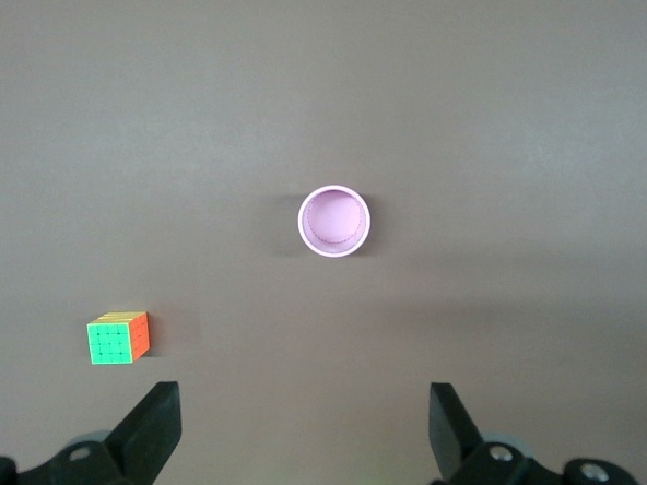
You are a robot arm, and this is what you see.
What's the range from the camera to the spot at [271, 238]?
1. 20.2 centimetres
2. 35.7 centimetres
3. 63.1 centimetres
3

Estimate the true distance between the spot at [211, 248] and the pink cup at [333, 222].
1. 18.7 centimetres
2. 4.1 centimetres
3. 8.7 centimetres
1

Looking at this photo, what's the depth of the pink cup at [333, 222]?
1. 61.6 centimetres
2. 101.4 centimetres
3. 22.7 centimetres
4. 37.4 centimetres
1

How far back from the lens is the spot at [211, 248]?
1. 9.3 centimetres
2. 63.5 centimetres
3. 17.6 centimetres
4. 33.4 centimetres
2

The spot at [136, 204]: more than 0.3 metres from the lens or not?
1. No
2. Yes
2

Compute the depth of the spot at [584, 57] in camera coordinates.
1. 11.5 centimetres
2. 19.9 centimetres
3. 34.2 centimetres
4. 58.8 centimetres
4

